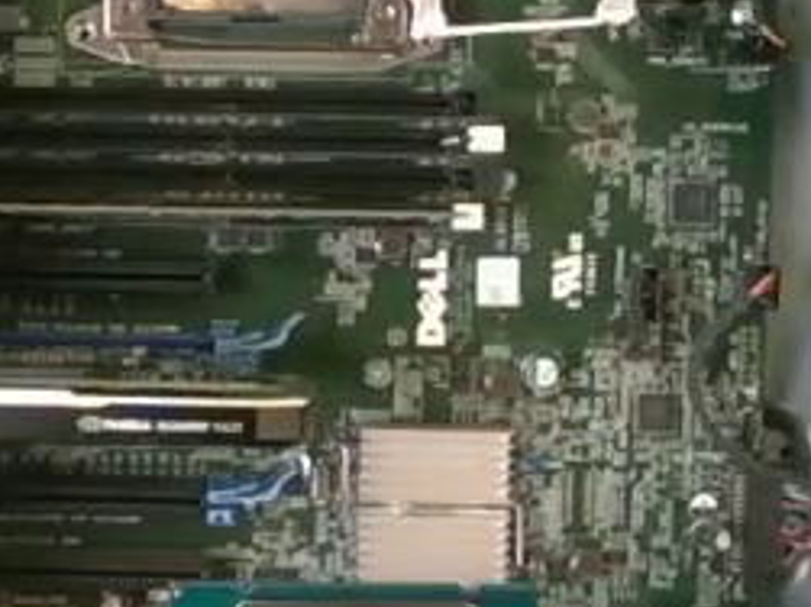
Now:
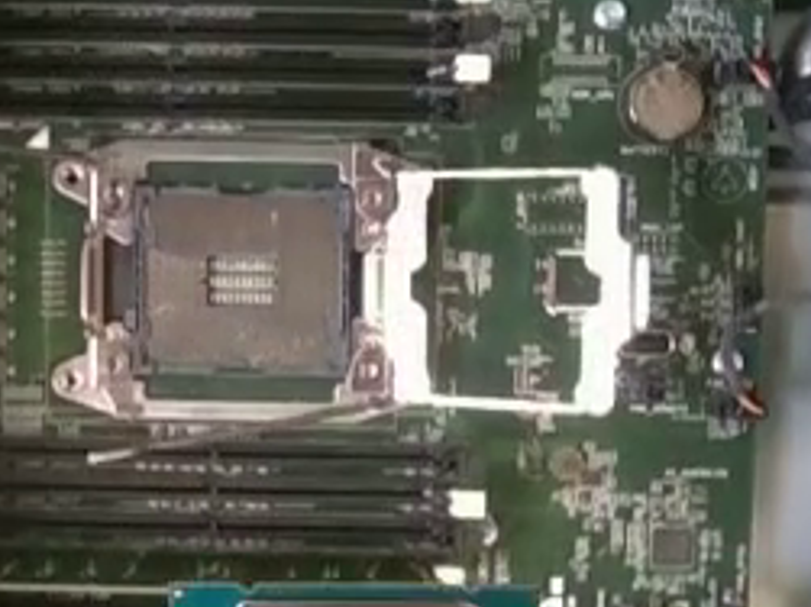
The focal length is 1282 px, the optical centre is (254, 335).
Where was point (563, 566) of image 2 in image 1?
[583, 223]
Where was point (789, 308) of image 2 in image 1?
out of view
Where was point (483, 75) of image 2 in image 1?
out of view
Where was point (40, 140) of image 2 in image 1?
out of view
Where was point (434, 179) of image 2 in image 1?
out of view
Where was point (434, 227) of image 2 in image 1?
out of view
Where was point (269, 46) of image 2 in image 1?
out of view
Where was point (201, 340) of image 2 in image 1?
out of view
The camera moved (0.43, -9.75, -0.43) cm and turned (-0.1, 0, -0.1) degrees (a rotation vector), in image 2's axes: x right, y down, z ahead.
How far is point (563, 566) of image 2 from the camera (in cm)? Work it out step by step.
Match in image 1: (583, 223)
Lens distortion: small
With the camera's turn undone = (583, 223) rotated by (0.1, 0, 0.1) degrees = (583, 221)
Shift in y = 221 - 566 = -345 px
Pixels from centre = 221 - 335 = -114 px
Depth = (focal length * move down - pixels from centre * move ahead) / shift = (1282 * (-9.75) - (-114) * (-0.43)) / (-345) = (-12499.5 - 49.02) / (-345) = -12548.52 / (-345) = 36.4 cm
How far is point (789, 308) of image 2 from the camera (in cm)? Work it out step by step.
Match in image 1: out of view, so can't triangulate
Depth by eye ≈ 37.0 cm
